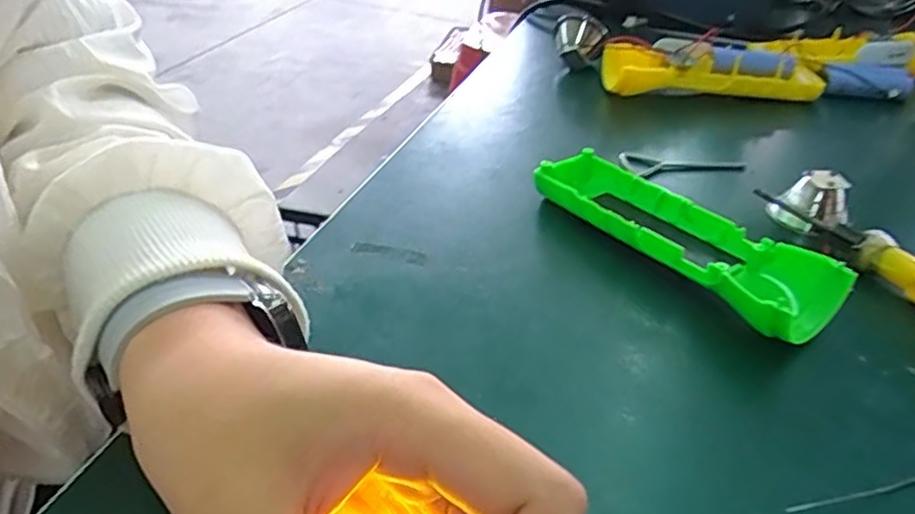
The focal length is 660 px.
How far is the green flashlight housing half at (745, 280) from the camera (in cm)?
32.4
